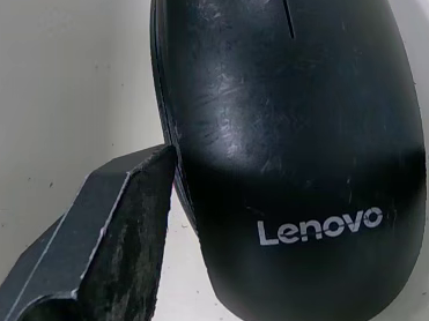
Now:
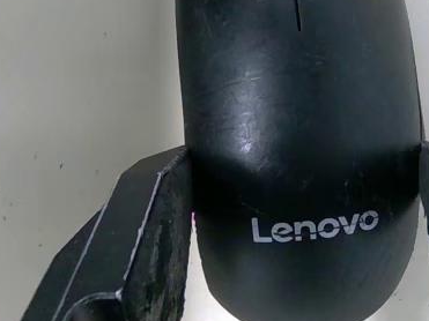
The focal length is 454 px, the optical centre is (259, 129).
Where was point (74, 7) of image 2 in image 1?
[72, 47]
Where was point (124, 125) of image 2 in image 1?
[109, 140]
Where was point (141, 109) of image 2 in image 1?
[125, 124]
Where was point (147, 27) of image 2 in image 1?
[133, 54]
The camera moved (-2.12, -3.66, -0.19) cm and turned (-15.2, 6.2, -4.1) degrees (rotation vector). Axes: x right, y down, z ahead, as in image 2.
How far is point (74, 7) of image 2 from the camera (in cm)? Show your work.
Match in image 1: (72, 47)
Lens distortion: small
Corrected for the turn = (72, 47) rotated by (15.2, -6.2, 4.1) degrees = (2, -114)
Disparity in y = -114 − 7 = -121 px
Pixels from centre = -114 − 129 = -243 px
Depth = (focal length × move down − pixels from centre × move ahead) / disparity = (454 × (-3.66) − (-243) × (-0.19)) / (-121) = (-1661.64 − 46.17) / (-121) = -1707.81 / (-121) = 14.1 cm
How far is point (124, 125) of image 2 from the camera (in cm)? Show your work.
Match in image 1: (109, 140)
Lens distortion: small
Corrected for the turn = (109, 140) rotated by (15.2, -6.2, 4.1) degrees = (50, 1)
Disparity in y = 1 − 125 = -124 px
Pixels from centre = 1 − 129 = -128 px
Depth = (focal length × move down − pixels from centre × move ahead) / disparity = (454 × (-3.66) − (-128) × (-0.19)) / (-124) = (-1661.64 − 24.32) / (-124) = -1685.96 / (-124) = 13.6 cm
